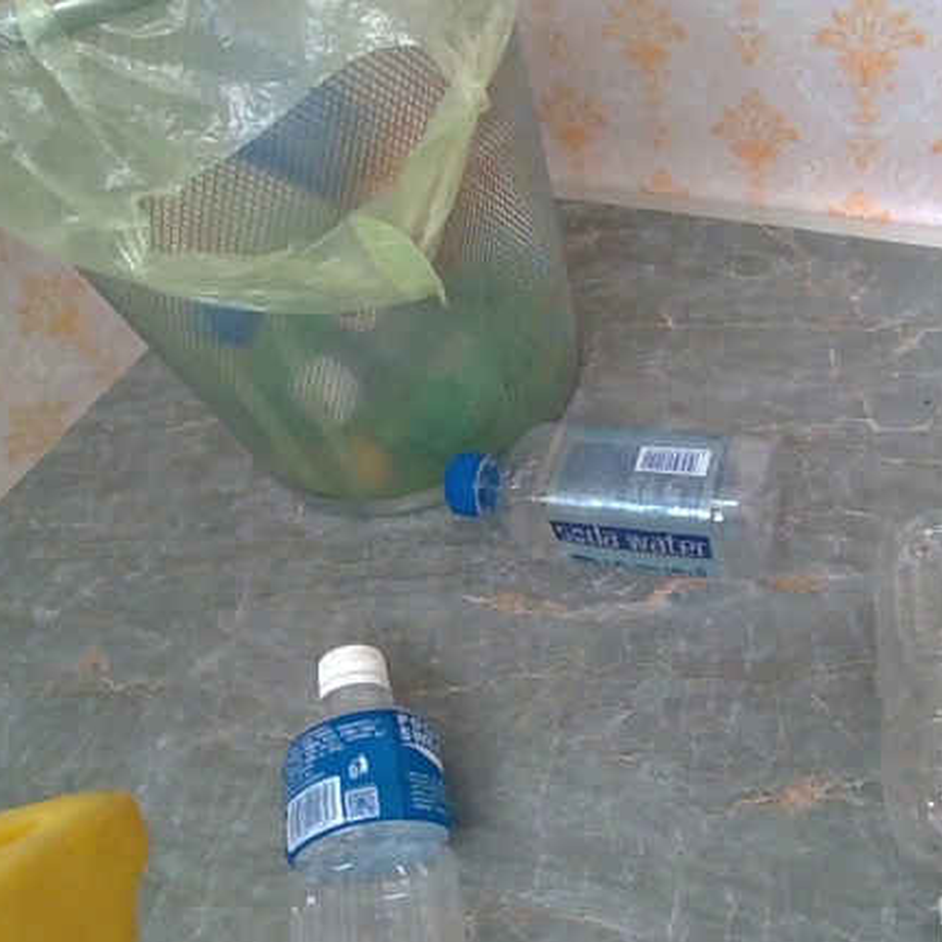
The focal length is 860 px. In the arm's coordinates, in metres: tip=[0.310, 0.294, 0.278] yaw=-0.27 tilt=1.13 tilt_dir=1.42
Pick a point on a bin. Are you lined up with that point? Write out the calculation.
Bin: pixel (426, 328)
Going straight down, the gripper lands: below the picture
Error right in the picture ~ -0.101 m
Error up in the picture ~ 0.268 m
Picture right, in the arm's axes = (cos(yaw), sin(yaw)) = (cos(-0.27), sin(-0.27)) = (0.964, -0.267)
Picture up, in the arm's axes = (-sin(yaw), cos(yaw)) = (0.267, 0.964)
Move = error right * picture right + error up * picture up = -0.101 * (0.964, -0.267) + 0.268 * (0.267, 0.964) = (-0.026, 0.285) m
New position = tip + move = (0.310, 0.294) + (-0.026, 0.285) = (0.284, 0.579) m
Distance to move = sqrt((-0.026)**2 + 0.285**2) = 0.286 m
Lined up (within 0.02 m)? 0.286 >= 0.02, so no
